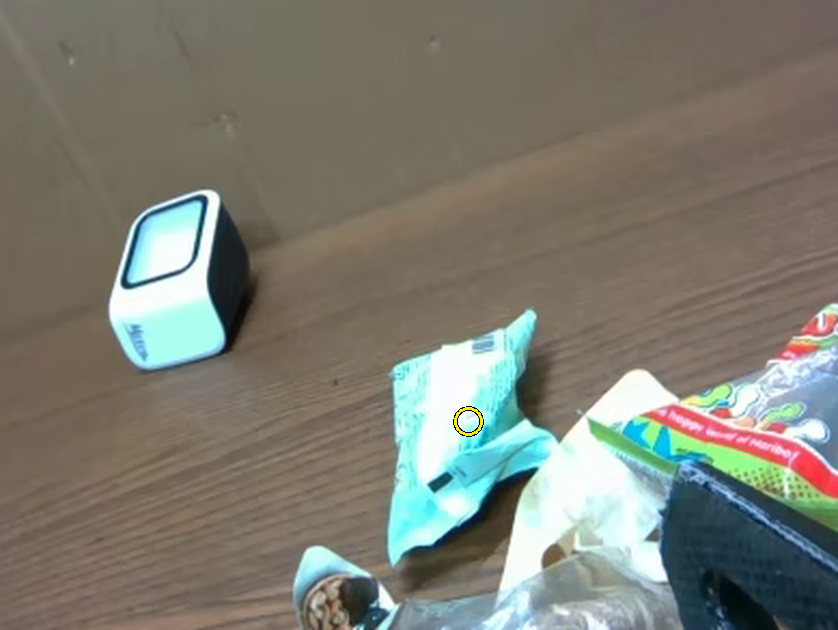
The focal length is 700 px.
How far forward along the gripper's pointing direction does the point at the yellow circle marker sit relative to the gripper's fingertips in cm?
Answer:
17.1
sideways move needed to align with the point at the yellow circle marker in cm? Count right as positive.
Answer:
6.2
